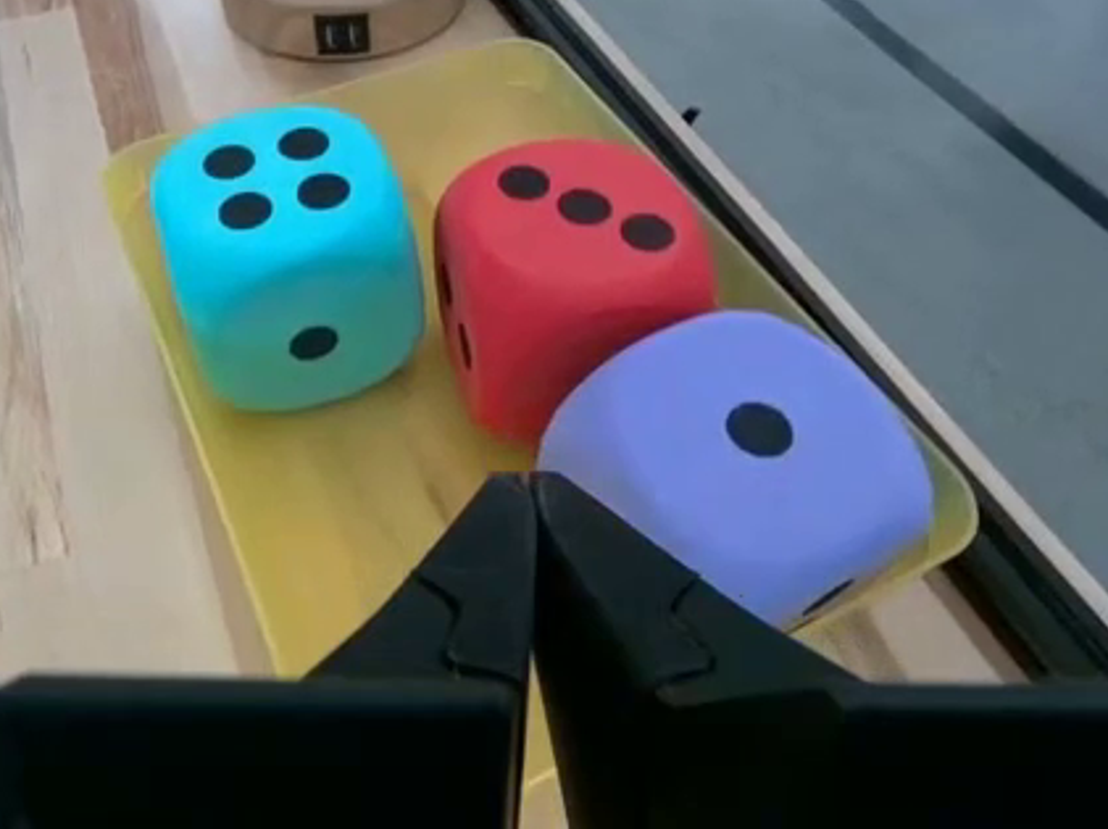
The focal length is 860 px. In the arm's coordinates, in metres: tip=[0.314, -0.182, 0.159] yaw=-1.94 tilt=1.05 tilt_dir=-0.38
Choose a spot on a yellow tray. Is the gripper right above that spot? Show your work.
Yellow tray: at (367, 580)
Where the gripper would land: (479, 806)
Offset right in the picture ≈ -0.036 m
Offset up in the picture ≈ 0.068 m
Picture right, in the arm's axes = (cos(yaw), sin(yaw)) = (cos(-1.94), sin(-1.94)) = (-0.361, -0.933)
Picture up, in the arm's axes = (-sin(yaw), cos(yaw)) = (0.933, -0.361)
Move = offset right · picture right + offset up · picture up = -0.036 · (-0.361, -0.933) + 0.068 · (0.933, -0.361) = (0.076, 0.009) m
Goal = tip + move = (0.314, -0.182) + (0.076, 0.009) = (0.390, -0.173) m
Distance to move = √(0.076² + 0.009²) = 0.077 m
Lined up (within 0.02 m)? 0.077 ≥ 0.02, so no
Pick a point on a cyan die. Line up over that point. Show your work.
Cyan die: at (282, 251)
Where the gripper would land: (479, 806)
Offset right in the picture ≈ -0.060 m
Offset up in the picture ≈ 0.136 m
Picture right, in the arm's axes = (cos(yaw), sin(yaw)) = (cos(-1.94), sin(-1.94)) = (-0.361, -0.933)
Picture up, in the arm's axes = (-sin(yaw), cos(yaw)) = (0.933, -0.361)
Move = offset right · picture right + offset up · picture up = -0.060 · (-0.361, -0.933) + 0.136 · (0.933, -0.361) = (0.149, 0.007) m
Goal = tip + move = (0.314, -0.182) + (0.149, 0.007) = (0.463, -0.175) m
Distance to move = √(0.149² + 0.007²) = 0.149 m
Lined up before the move (within 0.02 m)? 0.149 ≥ 0.02, so no
